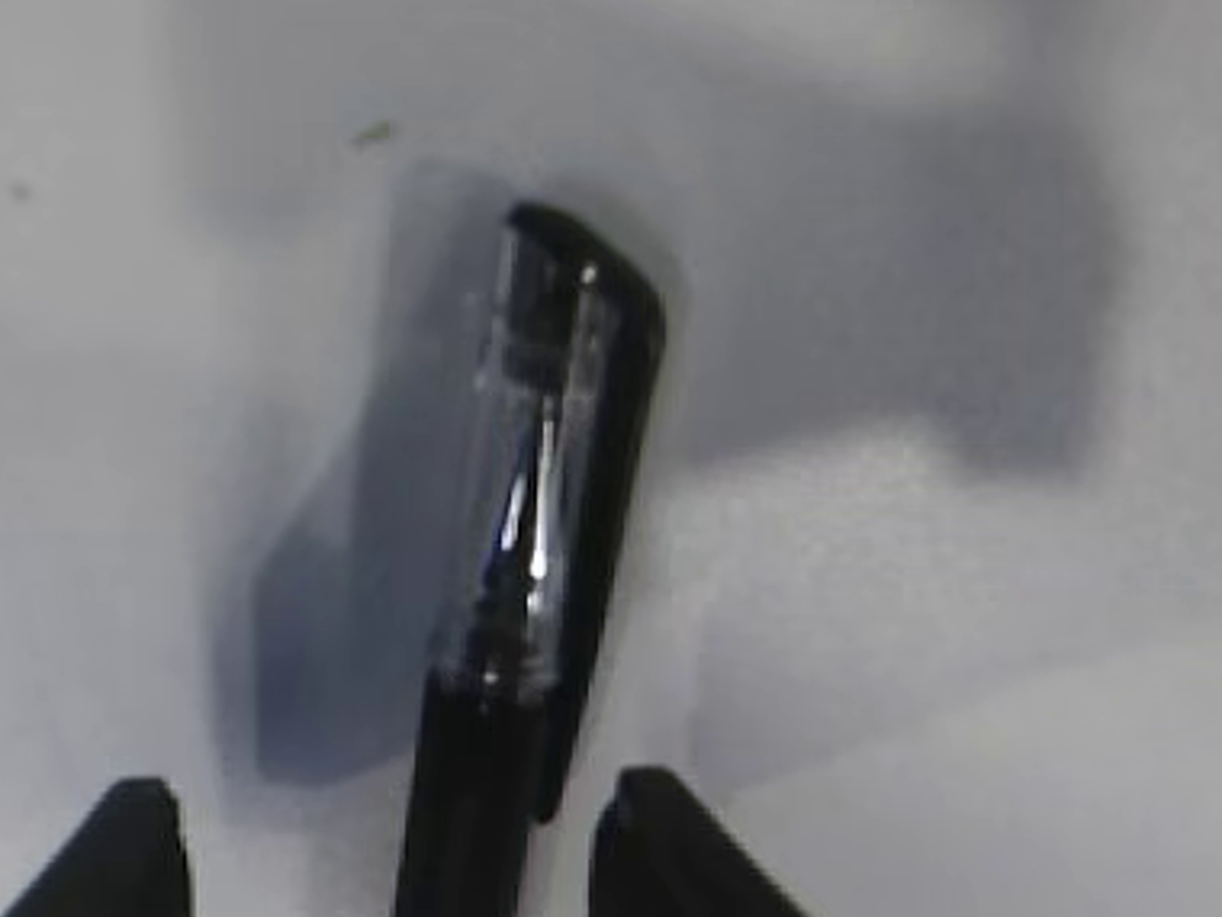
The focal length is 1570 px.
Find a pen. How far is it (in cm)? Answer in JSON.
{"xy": [570, 342], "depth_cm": 11.2}
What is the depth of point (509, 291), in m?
0.11
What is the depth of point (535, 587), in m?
0.12
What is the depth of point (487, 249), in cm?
11.7
